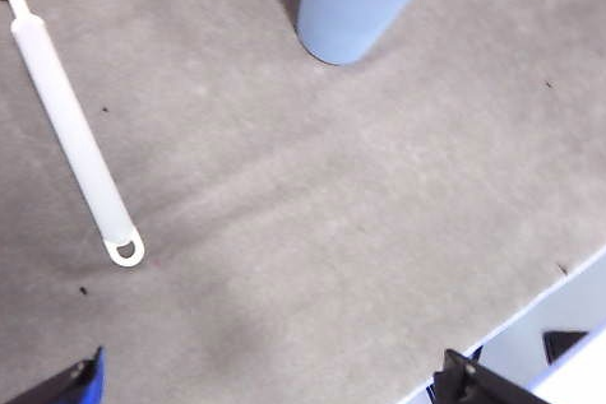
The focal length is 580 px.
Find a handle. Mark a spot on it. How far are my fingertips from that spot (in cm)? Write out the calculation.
Where the fingertips would meet: pixel (272, 371), depth ~ 13.3 cm
Handle: pixel (28, 29), depth ~ 35.0 cm
Ahead = object depth - fingertip depth = 35.0 - 13.3 = 21.7 cm
Right of the fingertips ~ -14.7 cm
Down from the fingertips ~ -16.2 cm
Total distance = sqrt(ahead**2 + right**2 + down**2) = sqrt(21.7**2 + (-14.7)**2 + (-16.2)**2) = 30.8 cm
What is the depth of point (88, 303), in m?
0.32
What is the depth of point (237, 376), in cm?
32.7
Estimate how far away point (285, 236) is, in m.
0.37
